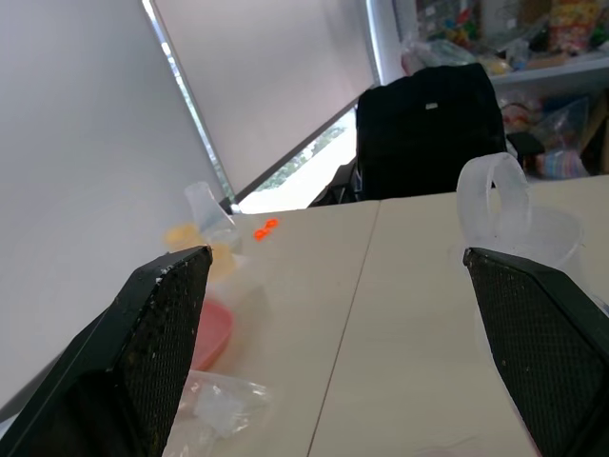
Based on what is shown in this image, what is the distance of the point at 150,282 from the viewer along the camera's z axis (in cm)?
7.3

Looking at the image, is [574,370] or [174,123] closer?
[574,370]

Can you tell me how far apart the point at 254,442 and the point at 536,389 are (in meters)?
0.36

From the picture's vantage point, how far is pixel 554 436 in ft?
0.22

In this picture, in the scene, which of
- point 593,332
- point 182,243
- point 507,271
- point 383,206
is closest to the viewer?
point 593,332

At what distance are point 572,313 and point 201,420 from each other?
0.40 metres

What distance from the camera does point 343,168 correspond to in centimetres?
124.7

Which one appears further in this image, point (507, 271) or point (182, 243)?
point (182, 243)

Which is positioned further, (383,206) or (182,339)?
(383,206)

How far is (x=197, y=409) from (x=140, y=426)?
36.5 cm

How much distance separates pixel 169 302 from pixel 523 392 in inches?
2.94

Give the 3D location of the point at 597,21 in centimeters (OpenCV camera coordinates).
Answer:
(107.2, -76.2, 135.2)

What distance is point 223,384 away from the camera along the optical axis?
39.8cm

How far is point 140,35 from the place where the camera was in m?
0.84

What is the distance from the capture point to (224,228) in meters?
0.73

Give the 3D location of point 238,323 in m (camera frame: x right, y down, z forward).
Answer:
(-0.093, 0.133, 0.529)

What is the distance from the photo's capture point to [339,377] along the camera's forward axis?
1.339ft

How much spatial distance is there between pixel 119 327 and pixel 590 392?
7.8cm

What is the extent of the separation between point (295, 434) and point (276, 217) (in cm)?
47.4

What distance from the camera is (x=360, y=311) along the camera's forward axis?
19.14 inches

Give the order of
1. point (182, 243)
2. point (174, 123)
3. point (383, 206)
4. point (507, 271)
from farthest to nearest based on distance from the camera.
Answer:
1. point (174, 123)
2. point (383, 206)
3. point (182, 243)
4. point (507, 271)

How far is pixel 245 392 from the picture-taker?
40.2 cm

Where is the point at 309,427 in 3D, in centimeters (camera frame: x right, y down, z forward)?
(0.6, 19.6, 36.7)
